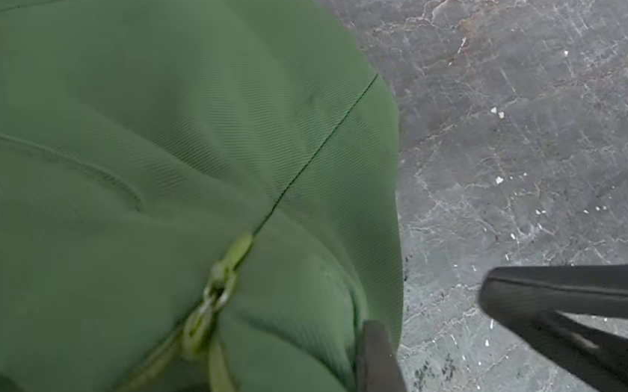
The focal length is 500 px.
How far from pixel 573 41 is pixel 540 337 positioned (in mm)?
381

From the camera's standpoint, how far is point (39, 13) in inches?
5.69

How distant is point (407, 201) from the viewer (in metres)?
0.351

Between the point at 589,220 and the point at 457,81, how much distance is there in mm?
145

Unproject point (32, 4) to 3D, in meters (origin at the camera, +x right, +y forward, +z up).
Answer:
(-0.084, 0.146, 0.054)

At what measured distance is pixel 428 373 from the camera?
0.331 metres

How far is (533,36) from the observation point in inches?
16.72

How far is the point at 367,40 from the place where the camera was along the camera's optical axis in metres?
0.370

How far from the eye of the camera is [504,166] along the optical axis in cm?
38.3

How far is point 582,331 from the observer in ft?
0.480

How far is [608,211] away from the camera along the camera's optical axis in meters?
0.405

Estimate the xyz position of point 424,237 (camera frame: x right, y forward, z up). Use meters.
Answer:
(0.075, 0.350, -0.023)

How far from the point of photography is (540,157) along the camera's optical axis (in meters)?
0.396

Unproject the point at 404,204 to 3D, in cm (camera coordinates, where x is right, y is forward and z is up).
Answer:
(6.2, 34.9, -0.3)

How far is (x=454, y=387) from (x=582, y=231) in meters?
0.157
